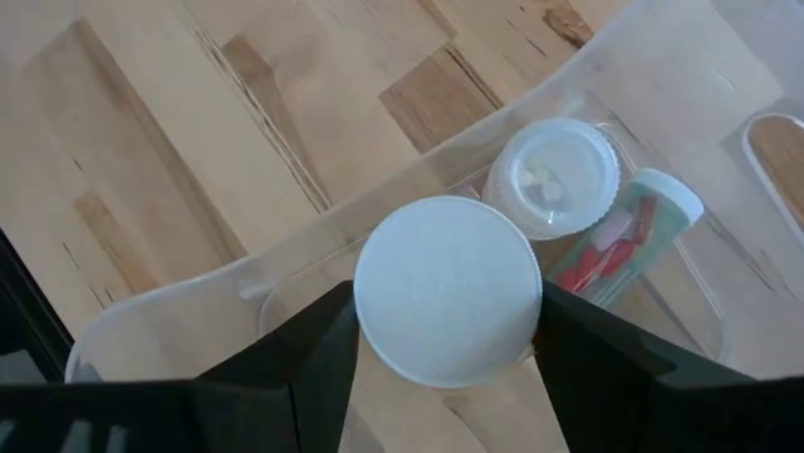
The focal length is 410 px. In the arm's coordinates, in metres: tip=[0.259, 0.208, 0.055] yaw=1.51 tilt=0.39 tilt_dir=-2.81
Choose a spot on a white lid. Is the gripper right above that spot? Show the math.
White lid: at (447, 277)
Where the gripper would land: (451, 295)
Gap right in the picture ~ 0.001 m
Gap up in the picture ~ 0.007 m
Picture right, in the arm's axes = (cos(yaw), sin(yaw)) = (cos(1.51), sin(1.51)) = (0.061, 0.998)
Picture up, in the arm's axes = (-sin(yaw), cos(yaw)) = (-0.998, 0.061)
Move = gap right * picture right + gap up * picture up = 0.001 * (0.061, 0.998) + 0.007 * (-0.998, 0.061) = (-0.007, 0.001) m
New position = tip + move = (0.259, 0.208) + (-0.007, 0.001) = (0.252, 0.209) m
Length of the move = sqrt((-0.007)**2 + 0.001**2) = 0.007 m
Lined up (within 0.02 m)? 0.007 < 0.02, so yes
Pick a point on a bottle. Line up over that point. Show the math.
Bottle: at (657, 208)
Where the gripper would land: (451, 295)
Gap right in the picture ~ 0.071 m
Gap up in the picture ~ 0.025 m
Picture right, in the arm's axes = (cos(yaw), sin(yaw)) = (cos(1.51), sin(1.51)) = (0.061, 0.998)
Picture up, in the arm's axes = (-sin(yaw), cos(yaw)) = (-0.998, 0.061)
Move = gap right * picture right + gap up * picture up = 0.071 * (0.061, 0.998) + 0.025 * (-0.998, 0.061) = (-0.021, 0.072) m
New position = tip + move = (0.259, 0.208) + (-0.021, 0.072) = (0.238, 0.280) m
Length of the move = sqrt((-0.021)**2 + 0.072**2) = 0.075 m
Lined up already (within 0.02 m)? 0.075 >= 0.02, so no
